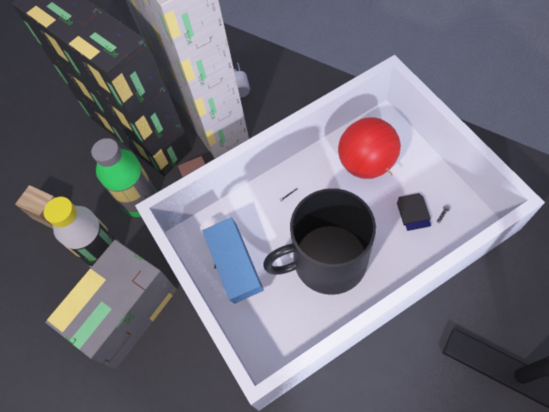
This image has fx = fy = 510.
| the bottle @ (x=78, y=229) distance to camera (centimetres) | 56.0 |
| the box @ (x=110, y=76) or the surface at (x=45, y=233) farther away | surface at (x=45, y=233) |
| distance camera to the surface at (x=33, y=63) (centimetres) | 81.2 |
